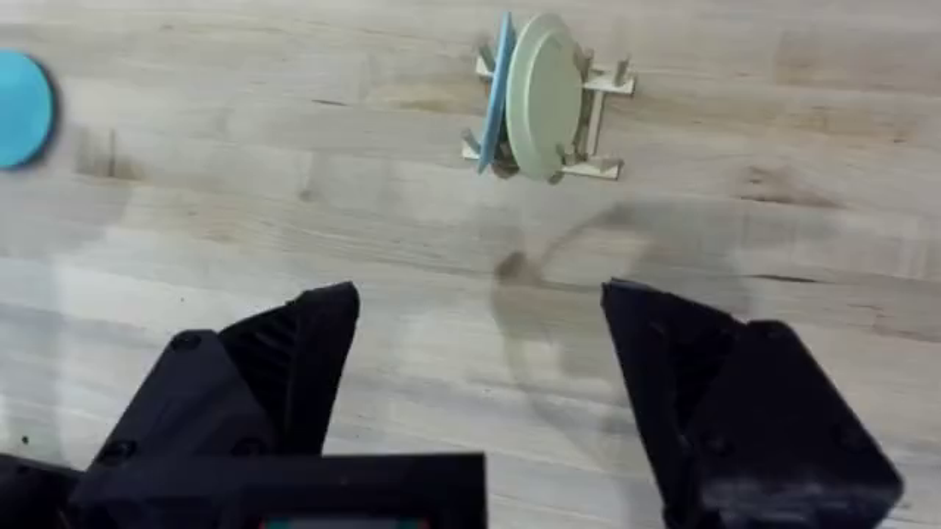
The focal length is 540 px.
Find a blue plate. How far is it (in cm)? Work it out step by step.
Location: (24, 83)
Edges: (26, 58), (26, 162)
Apparent size = 162 - 58 = 104 px
Real size ~ 10.1 cm
Depth = focal length * real size / apparent size = 540 * 10.1 / 104 = 52.4 cm
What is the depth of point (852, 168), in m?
0.41
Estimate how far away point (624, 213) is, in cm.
43.8
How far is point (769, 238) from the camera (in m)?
0.42
